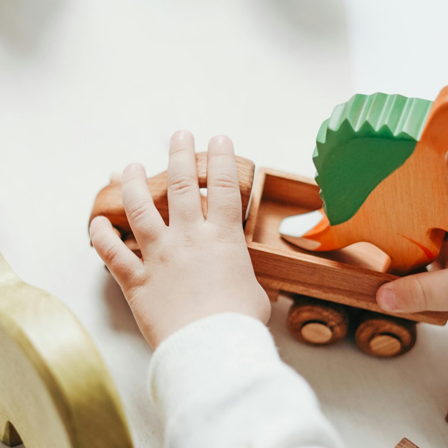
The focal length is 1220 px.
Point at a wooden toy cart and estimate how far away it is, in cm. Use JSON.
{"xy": [300, 269], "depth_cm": 42.2}
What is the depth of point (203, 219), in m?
0.403
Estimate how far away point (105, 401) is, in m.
0.311
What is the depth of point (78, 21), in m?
0.532
